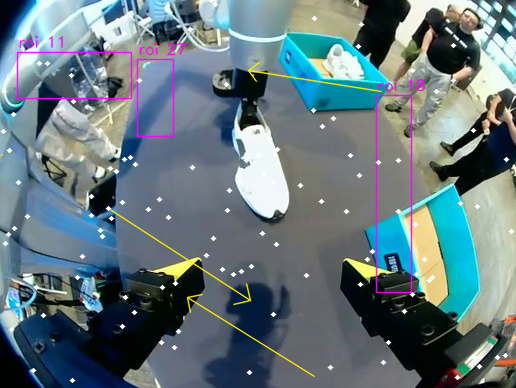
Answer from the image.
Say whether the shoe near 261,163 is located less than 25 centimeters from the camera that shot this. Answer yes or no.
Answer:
No
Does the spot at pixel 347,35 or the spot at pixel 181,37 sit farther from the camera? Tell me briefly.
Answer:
The spot at pixel 347,35 is deeper.
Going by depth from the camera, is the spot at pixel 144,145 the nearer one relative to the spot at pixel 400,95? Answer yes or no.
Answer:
Yes
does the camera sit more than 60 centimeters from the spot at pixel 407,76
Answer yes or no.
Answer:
Yes
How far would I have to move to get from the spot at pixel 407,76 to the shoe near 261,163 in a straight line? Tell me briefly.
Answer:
I'd say 215.4 centimeters.
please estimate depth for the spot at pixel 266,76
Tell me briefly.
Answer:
About 33.1 centimeters from the camera.
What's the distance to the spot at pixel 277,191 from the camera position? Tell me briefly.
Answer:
40.3 centimeters from the camera.
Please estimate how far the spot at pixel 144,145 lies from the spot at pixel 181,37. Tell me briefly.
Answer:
I'd say 295.2 centimeters.
